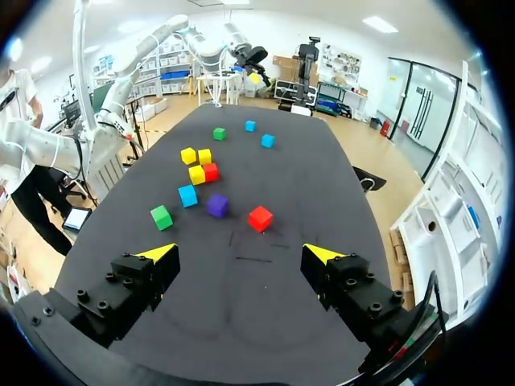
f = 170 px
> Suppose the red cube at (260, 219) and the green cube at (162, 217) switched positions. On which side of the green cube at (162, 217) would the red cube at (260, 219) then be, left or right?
left
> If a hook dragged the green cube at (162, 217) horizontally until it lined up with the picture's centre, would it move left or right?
right
